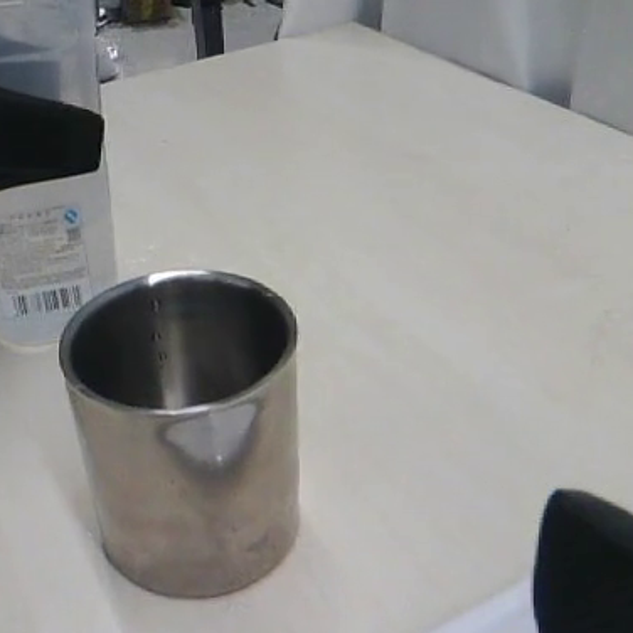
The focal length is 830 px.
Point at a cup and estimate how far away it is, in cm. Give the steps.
Location: (175, 361)
Endpoints: (178, 271), (182, 596)
Span in pixels = √((182 − 178)² + (596 − 271)²) = 325 px
Real span ≈ 11.5 cm
Distance = focal length × real span ÷ span in pixels = 830 × 11.5 ÷ 325 = 29.4 cm
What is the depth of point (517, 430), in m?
0.347
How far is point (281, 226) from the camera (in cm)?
49.6
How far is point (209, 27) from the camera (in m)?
1.139
